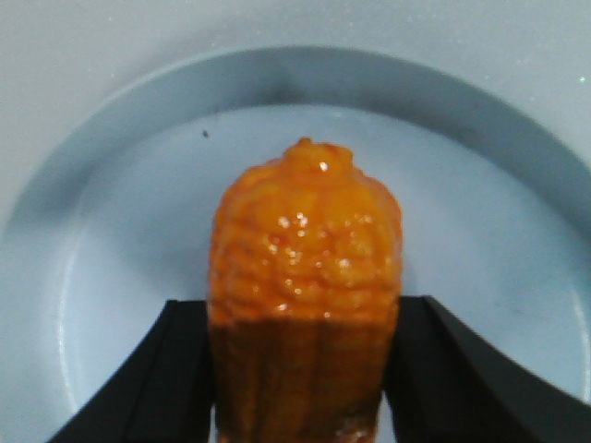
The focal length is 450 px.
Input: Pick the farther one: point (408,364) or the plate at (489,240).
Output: The plate at (489,240).
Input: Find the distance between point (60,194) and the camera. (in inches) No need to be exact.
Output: About 5 inches.
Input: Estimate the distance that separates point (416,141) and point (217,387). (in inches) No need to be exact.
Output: About 3 inches.
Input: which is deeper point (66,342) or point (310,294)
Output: Point (66,342).
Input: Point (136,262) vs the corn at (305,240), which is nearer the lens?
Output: The corn at (305,240).
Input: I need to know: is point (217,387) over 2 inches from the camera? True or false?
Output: True.
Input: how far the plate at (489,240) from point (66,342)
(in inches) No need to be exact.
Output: About 5 inches.
